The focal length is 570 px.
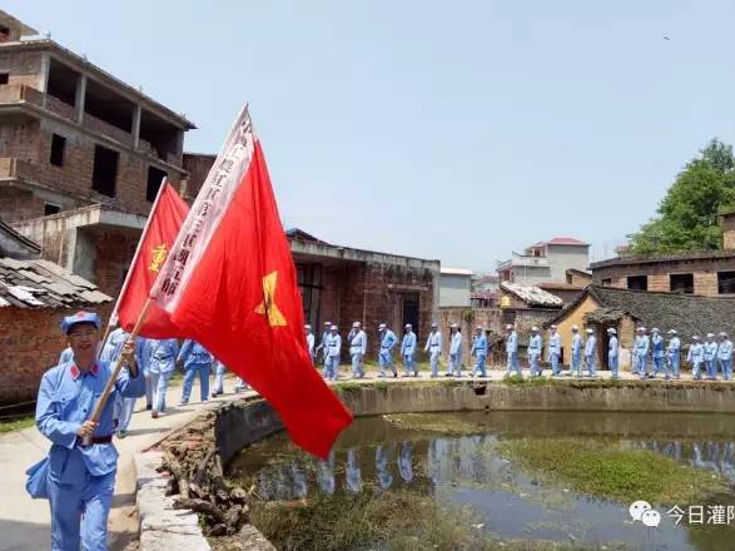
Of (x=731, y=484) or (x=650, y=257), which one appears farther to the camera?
(x=650, y=257)

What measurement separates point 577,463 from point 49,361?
10.0 meters

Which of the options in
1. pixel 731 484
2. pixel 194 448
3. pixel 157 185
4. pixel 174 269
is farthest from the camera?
pixel 157 185

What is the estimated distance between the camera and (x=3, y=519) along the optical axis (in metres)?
5.06

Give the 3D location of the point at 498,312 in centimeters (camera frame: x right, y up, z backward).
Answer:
(597, -168, -2583)

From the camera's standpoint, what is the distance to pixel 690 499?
894 cm

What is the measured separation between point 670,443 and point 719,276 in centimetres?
1977

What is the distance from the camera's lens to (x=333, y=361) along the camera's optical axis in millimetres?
16102

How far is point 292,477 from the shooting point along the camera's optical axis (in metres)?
9.31

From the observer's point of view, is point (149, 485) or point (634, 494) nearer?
point (149, 485)

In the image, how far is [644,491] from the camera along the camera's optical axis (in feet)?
30.1

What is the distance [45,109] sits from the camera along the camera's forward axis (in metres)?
21.8

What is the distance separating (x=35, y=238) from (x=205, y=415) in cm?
915

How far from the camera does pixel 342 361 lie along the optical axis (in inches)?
817

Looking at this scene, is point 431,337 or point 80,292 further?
point 431,337

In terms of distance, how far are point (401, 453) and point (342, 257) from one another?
28.6ft

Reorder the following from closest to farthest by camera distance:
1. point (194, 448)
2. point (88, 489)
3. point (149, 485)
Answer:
point (88, 489) → point (149, 485) → point (194, 448)

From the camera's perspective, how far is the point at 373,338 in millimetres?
20030

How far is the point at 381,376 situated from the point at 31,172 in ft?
49.7

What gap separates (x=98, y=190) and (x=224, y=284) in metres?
23.8

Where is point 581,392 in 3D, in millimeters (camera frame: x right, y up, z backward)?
(6645, -3633, -17636)

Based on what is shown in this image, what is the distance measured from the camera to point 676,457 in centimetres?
1212

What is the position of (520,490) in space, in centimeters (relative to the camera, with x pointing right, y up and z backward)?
(242, -341, -902)
